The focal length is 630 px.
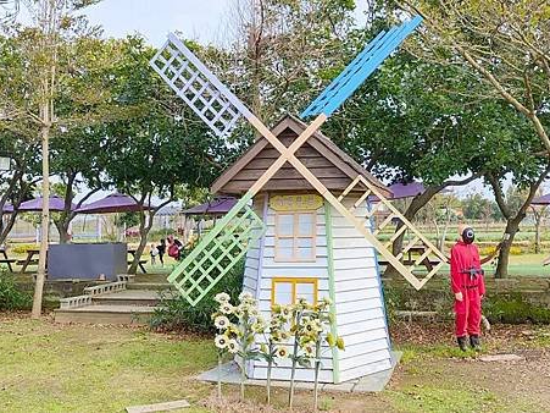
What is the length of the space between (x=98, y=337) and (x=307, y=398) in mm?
3959

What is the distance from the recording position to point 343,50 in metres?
10.1

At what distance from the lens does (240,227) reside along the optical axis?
658cm

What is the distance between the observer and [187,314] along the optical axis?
8722mm

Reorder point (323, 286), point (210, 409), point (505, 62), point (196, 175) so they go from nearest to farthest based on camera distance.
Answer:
point (210, 409), point (323, 286), point (505, 62), point (196, 175)

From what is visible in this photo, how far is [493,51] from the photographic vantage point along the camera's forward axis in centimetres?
800

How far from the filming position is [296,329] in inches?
199

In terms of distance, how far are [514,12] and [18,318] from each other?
8.50 meters

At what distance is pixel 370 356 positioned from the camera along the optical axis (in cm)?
635

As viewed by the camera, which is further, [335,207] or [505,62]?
[505,62]

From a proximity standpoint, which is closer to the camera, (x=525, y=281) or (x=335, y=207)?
(x=335, y=207)

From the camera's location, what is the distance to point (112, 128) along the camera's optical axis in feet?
40.0

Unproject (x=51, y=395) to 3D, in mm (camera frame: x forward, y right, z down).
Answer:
(5738, -2006, 1696)

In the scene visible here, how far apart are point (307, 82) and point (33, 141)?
5.18 meters

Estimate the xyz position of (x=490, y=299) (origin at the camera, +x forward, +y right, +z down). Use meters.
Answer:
(8.77, 3.06, 1.32)

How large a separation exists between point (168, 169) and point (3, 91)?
10.7 ft

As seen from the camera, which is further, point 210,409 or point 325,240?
point 325,240

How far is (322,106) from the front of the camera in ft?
21.2

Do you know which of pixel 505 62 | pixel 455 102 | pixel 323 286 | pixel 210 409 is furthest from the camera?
pixel 455 102

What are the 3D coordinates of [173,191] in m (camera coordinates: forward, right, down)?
(14.68, -2.35, -0.35)

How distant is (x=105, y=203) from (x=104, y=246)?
175 inches

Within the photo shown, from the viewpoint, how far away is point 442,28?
23.6 feet

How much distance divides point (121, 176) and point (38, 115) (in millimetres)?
2708
